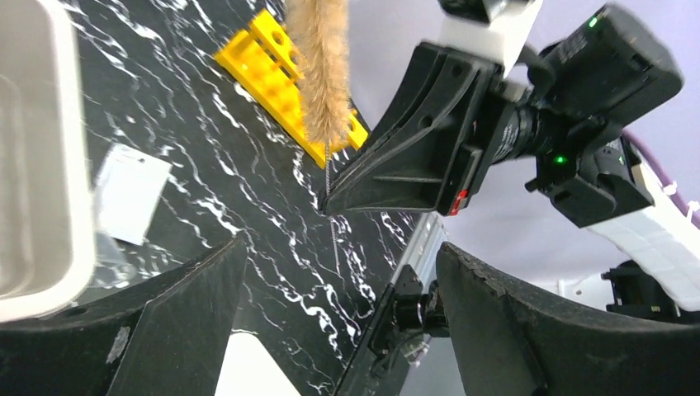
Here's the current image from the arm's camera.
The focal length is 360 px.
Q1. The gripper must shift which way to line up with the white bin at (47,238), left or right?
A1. Easy: left.

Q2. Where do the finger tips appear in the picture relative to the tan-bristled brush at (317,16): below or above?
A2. In the picture, the finger tips are below the tan-bristled brush at (317,16).

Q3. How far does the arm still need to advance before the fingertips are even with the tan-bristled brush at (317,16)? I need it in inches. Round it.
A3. The tan-bristled brush at (317,16): 3 in.

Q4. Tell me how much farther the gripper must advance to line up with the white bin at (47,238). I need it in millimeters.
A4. About 52 mm.

